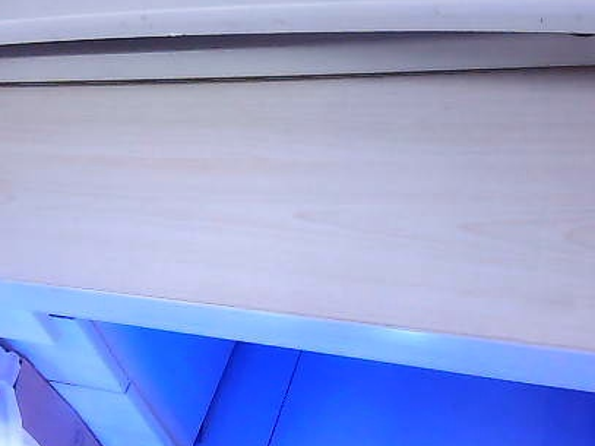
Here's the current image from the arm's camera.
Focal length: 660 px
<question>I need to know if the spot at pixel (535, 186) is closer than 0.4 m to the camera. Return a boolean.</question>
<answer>True</answer>
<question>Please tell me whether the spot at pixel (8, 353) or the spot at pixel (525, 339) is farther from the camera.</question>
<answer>The spot at pixel (8, 353)</answer>
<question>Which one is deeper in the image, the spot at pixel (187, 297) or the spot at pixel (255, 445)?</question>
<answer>The spot at pixel (255, 445)</answer>
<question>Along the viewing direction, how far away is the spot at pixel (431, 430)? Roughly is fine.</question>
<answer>1.01 m</answer>
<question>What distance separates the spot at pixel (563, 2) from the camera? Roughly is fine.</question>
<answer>0.29 m</answer>
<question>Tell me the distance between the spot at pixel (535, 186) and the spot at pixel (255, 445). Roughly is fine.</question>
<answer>0.84 m</answer>
